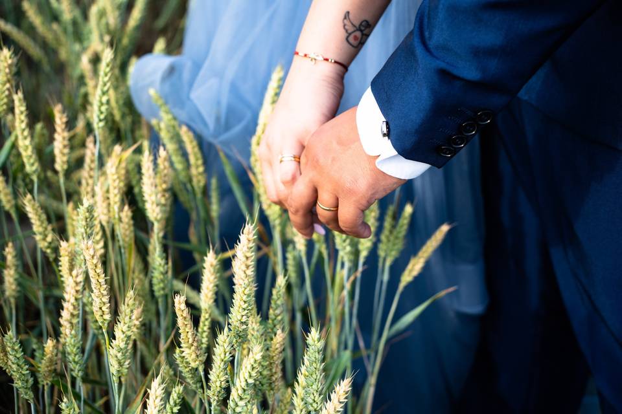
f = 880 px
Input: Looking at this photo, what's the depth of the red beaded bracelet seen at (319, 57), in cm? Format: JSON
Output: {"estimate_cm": 83.3}
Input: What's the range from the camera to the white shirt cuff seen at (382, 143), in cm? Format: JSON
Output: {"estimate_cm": 72.1}
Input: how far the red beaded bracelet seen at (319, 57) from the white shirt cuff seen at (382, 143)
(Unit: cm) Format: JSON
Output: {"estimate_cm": 15.2}
